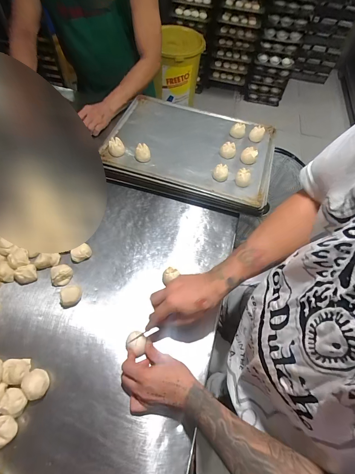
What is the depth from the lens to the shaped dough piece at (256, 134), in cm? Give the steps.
Edges: (256, 125), (256, 142)
True span parallel to the image plane ≈ 5.0 cm
Apparent span = 142 - 125 = 17 px
Focal length ≈ 250 px
Distance = focal length × true span / apparent span = 250 × 5.0 / 17 = 73.5 cm
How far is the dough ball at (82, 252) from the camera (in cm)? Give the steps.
Edges: (71, 259), (91, 248)
True span parallel to the image plane ≈ 5.3 cm
Apparent span = √((91 - 71)² + (259 - 248)²) = 23 px
Distance = focal length × true span / apparent span = 250 × 5.3 / 23 = 57.6 cm
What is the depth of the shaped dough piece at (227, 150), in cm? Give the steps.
Edges: (228, 141), (228, 159)
True span parallel to the image plane ≈ 5.0 cm
Apparent span = 159 - 141 = 18 px
Distance = focal length × true span / apparent span = 250 × 5.0 / 18 = 69.4 cm
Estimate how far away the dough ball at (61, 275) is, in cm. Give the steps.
Edges: (50, 275), (73, 275)
True span parallel to the image plane ≈ 5.0 cm
Apparent span = 73 - 50 = 23 px
Distance = focal length × true span / apparent span = 250 × 5.0 / 23 = 54.3 cm
